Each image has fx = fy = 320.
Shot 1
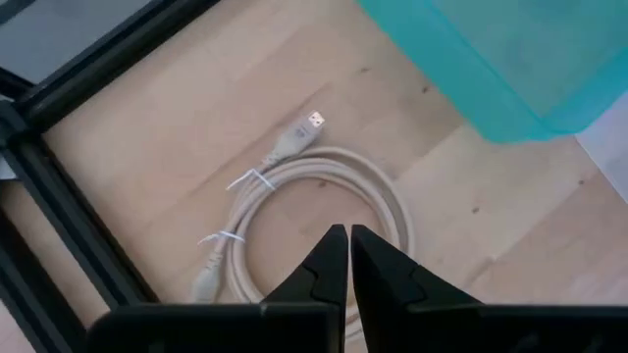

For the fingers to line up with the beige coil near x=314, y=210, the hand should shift 1.2 cm left.
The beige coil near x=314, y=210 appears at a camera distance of 24.1 cm.
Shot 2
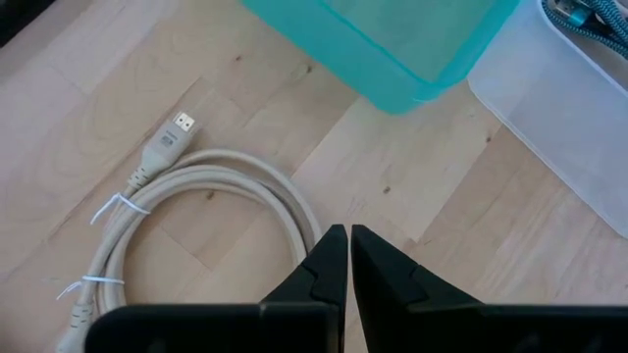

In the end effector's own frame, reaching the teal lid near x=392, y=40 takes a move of 4.6 cm right, 7.2 cm up and 15.8 cm forward.
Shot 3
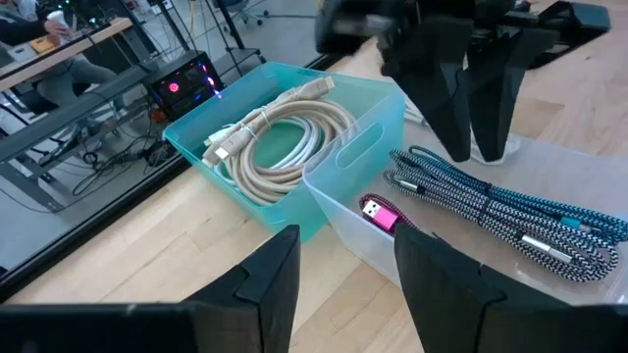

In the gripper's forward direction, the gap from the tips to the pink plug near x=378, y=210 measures 14.5 cm.
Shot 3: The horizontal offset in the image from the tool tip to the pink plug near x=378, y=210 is 4.1 cm right.
